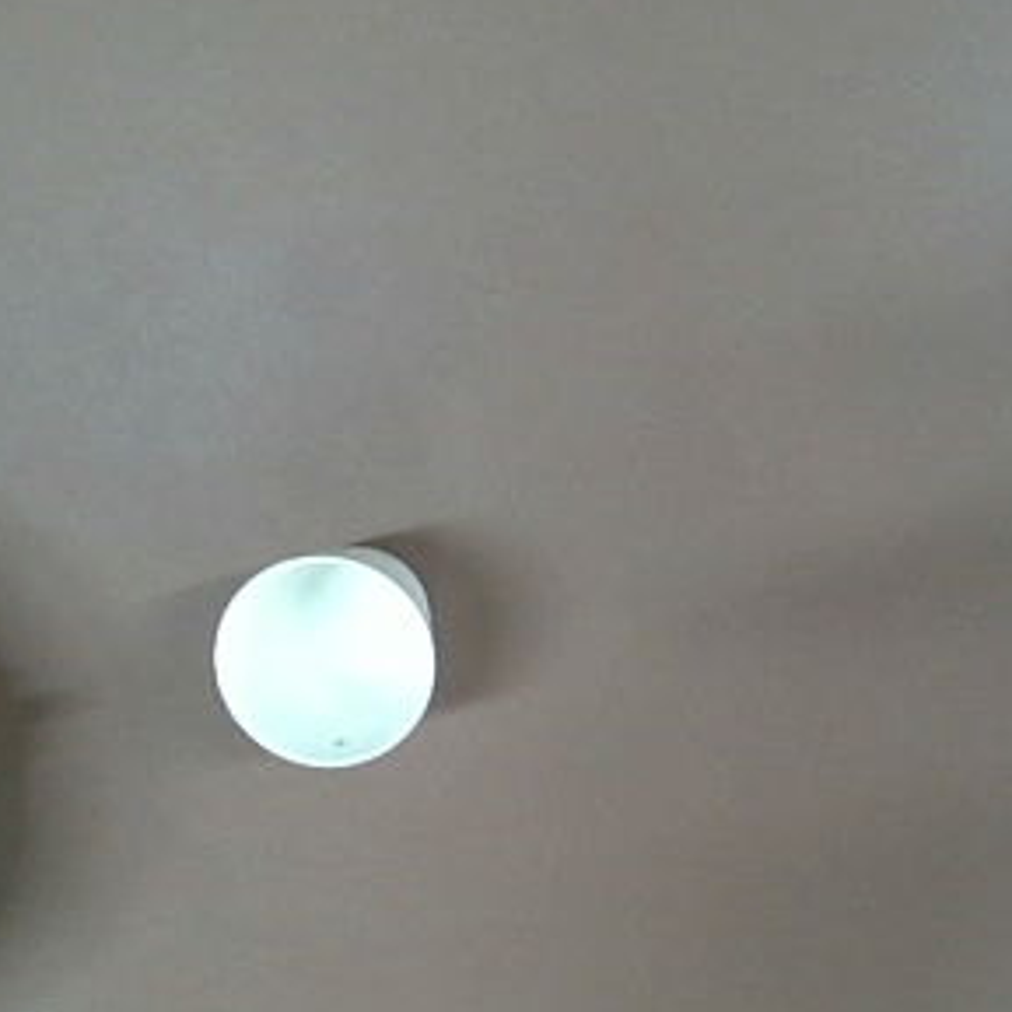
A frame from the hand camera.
What's the depth of the cup at (323,653) in this frame? Answer: 506 mm
Estimate the cup at (323,653)'s real width, not how big it looks in the image. Answer: 78 mm
